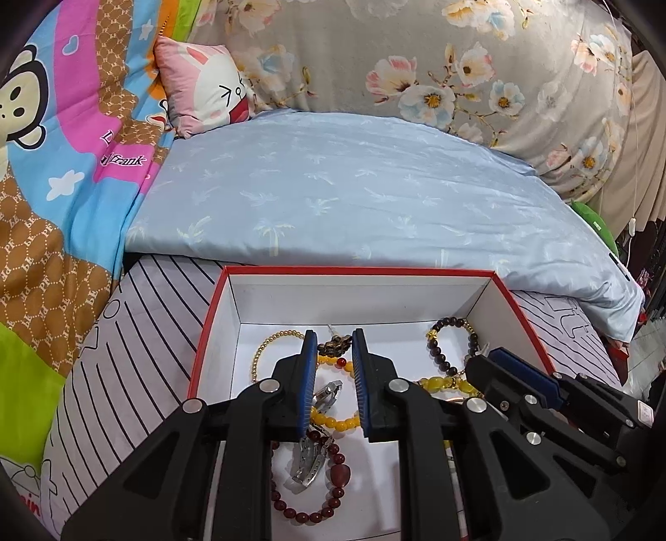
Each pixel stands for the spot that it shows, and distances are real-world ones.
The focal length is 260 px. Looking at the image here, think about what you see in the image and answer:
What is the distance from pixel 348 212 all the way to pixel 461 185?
1.009 ft

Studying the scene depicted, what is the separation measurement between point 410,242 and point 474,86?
89.1cm

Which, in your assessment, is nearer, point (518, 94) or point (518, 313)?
point (518, 313)

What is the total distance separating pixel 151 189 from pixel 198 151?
18.5 centimetres

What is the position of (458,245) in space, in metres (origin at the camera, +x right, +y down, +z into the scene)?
(0.150, -0.030, 0.280)

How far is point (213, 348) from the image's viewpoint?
5.36 inches

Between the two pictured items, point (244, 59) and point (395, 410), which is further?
point (244, 59)

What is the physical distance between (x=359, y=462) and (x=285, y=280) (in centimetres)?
13.7

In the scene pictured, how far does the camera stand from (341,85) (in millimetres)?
749

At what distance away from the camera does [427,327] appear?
224 millimetres

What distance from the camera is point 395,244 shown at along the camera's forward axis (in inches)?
10.34

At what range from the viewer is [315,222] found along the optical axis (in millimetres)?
275

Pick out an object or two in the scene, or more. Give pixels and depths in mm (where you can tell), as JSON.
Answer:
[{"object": "pink rabbit cushion", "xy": [204, 92], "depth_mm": 521}, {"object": "silver watch", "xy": [312, 458], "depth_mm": 123}, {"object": "folded pale blue quilt", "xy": [354, 187], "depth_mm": 360}, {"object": "dark red bead bracelet", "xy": [304, 517]}, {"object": "yellow bead bracelet", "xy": [333, 420]}, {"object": "bright cartoon blanket", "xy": [63, 187]}]

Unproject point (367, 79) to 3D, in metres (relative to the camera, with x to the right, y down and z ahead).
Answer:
(0.124, -0.681, 0.725)

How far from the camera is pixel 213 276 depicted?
241 millimetres

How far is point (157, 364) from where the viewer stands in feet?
0.53

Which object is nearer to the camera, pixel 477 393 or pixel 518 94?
pixel 477 393

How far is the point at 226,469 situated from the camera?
0.141ft
